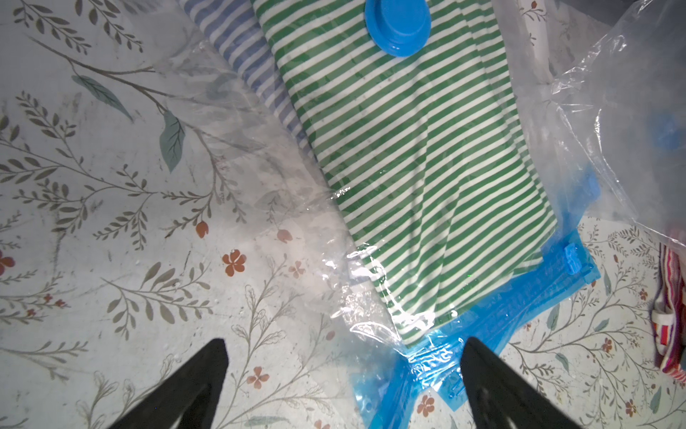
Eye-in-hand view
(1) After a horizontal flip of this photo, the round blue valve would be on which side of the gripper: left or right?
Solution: Left
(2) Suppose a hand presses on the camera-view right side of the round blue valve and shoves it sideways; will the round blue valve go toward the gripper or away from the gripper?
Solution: Toward the gripper
